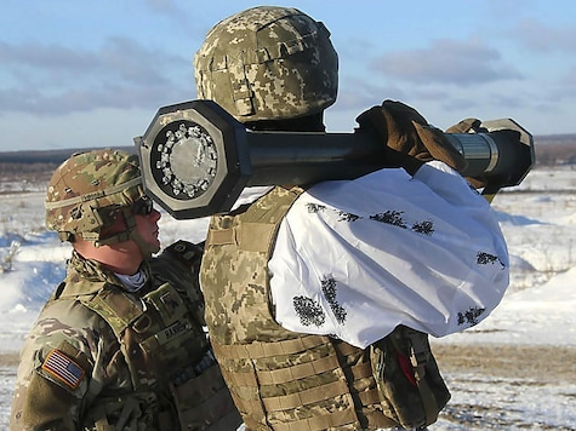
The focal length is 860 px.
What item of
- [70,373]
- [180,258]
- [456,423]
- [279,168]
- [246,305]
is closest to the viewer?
[279,168]

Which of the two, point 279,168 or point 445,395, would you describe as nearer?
point 279,168

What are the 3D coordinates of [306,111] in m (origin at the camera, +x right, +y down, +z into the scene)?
(0.04, -0.26, 2.11)

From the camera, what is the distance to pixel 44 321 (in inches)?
119

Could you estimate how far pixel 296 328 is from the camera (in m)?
1.98

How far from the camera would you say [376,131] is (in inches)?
81.5

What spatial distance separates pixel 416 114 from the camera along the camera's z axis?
2.06 metres

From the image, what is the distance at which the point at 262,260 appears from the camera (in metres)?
2.06

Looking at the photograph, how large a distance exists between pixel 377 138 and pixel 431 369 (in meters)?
0.62

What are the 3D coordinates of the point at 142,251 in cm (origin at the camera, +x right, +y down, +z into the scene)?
(-56, 14, 327)

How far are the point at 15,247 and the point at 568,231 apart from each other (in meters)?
11.7

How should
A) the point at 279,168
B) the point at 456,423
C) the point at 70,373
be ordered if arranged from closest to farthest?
the point at 279,168 → the point at 70,373 → the point at 456,423

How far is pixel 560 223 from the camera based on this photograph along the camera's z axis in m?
21.6

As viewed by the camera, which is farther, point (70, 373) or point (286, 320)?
point (70, 373)

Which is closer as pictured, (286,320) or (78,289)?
(286,320)

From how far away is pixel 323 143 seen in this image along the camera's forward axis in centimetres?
190

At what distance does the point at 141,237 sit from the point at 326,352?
4.40 feet

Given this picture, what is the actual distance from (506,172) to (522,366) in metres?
6.01

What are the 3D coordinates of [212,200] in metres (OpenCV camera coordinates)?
(-0.14, -0.03, 1.56)

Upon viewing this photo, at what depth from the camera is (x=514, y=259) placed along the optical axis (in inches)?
565

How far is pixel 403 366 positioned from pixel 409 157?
1.72 feet

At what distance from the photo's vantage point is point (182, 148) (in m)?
1.61

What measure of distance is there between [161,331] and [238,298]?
1.02m
